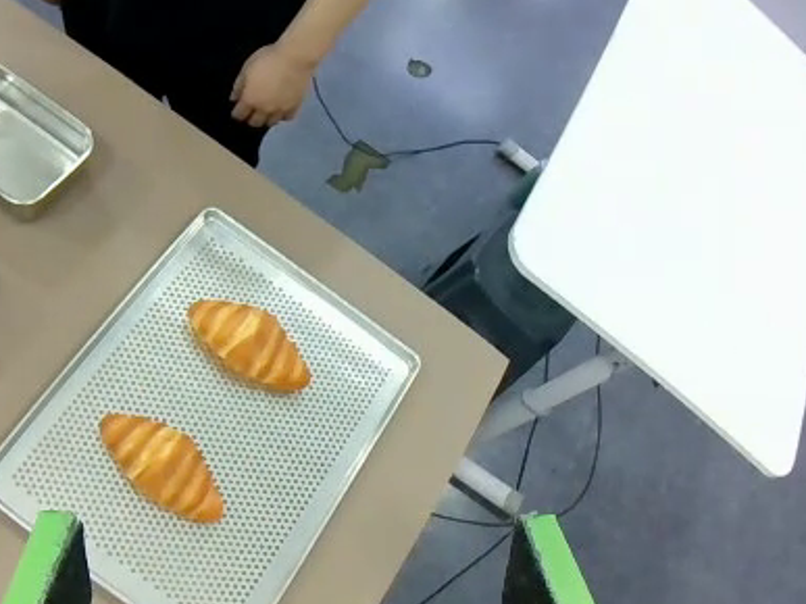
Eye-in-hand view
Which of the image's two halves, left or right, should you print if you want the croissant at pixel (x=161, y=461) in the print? Left
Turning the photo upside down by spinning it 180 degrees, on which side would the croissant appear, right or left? Right
